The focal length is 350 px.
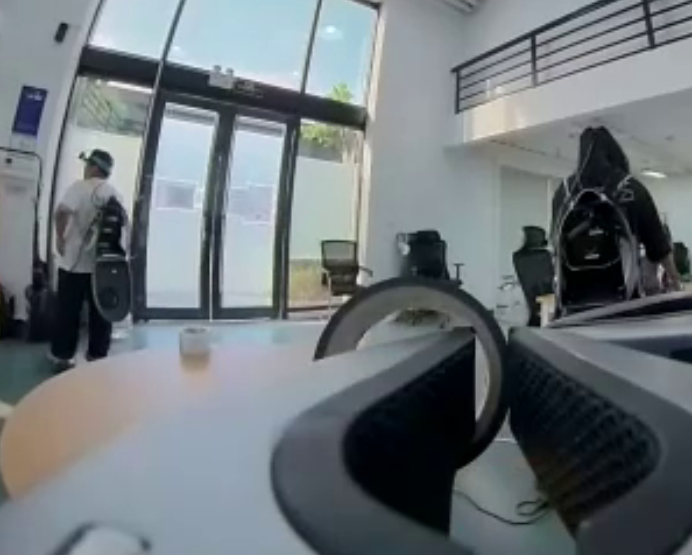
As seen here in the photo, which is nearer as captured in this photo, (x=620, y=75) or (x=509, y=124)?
(x=620, y=75)

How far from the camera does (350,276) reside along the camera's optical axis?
4.48 metres

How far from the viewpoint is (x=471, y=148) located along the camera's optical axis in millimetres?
4747

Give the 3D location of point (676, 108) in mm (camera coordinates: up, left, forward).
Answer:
(1434, -3019, 2029)

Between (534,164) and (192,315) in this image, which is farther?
(534,164)

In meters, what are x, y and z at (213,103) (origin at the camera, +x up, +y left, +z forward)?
(1.772, 1.568, 3.731)

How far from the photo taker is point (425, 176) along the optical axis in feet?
14.96

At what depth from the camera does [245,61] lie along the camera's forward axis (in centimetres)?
372.5

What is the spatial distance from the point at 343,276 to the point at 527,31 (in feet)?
12.30

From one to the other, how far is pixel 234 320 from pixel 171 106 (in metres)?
2.38

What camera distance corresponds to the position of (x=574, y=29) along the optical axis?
7.948ft

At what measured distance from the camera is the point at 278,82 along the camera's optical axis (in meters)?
3.92

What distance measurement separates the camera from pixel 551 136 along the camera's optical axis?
144.62 inches

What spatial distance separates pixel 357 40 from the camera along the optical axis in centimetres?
412.2

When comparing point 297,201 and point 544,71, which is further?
point 297,201

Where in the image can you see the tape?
(359, 313)

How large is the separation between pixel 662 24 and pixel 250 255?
4909 millimetres

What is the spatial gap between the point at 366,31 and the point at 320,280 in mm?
3374
